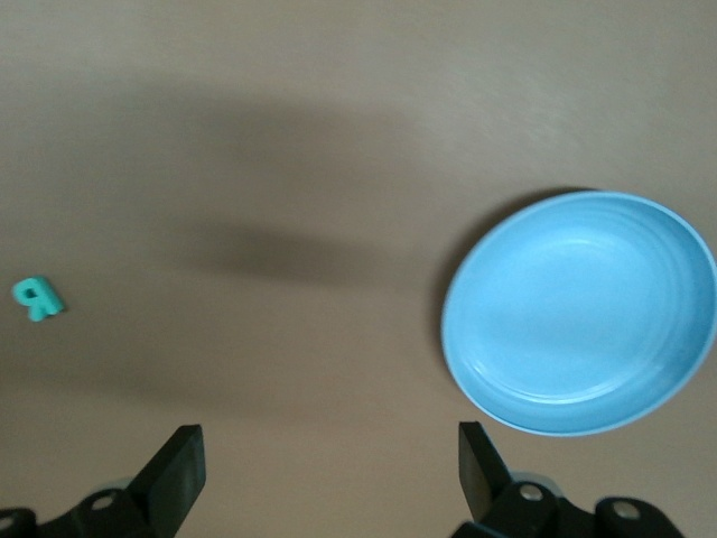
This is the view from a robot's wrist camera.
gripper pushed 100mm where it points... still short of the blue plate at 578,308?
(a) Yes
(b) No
(a) Yes
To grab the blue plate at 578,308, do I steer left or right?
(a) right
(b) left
(a) right
